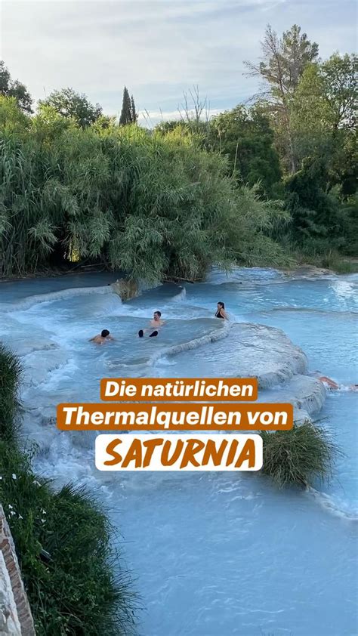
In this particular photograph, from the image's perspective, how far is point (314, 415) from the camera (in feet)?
21.9

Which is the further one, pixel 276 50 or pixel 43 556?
pixel 276 50

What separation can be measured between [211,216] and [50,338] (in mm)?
6269

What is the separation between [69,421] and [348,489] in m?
2.82

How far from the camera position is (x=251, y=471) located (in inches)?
210

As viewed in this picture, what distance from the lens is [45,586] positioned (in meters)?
3.17

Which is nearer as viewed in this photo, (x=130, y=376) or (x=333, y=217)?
(x=130, y=376)

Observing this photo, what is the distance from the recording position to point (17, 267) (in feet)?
44.1

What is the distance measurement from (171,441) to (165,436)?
2.7 inches

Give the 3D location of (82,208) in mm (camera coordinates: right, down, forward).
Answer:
(-2191, -2483, 12945)

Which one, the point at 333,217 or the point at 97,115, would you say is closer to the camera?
the point at 333,217

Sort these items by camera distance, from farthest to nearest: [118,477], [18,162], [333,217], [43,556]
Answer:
[333,217] > [18,162] > [118,477] > [43,556]

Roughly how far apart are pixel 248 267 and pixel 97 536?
1386 cm

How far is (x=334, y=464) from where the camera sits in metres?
5.56

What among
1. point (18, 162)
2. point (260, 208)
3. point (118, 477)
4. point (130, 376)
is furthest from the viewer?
point (260, 208)

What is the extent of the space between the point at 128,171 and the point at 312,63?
15817 mm

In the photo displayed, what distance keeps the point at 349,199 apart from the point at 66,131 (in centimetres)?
1300

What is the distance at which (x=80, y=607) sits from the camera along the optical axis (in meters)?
3.21

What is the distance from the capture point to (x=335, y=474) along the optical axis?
215 inches

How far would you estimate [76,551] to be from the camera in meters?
3.62

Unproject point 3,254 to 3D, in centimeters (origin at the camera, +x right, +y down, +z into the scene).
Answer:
(-403, -145, 1305)

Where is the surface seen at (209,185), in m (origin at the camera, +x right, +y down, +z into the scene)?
(0.75, -3.24, 13.93)

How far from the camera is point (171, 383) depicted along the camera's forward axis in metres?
7.04
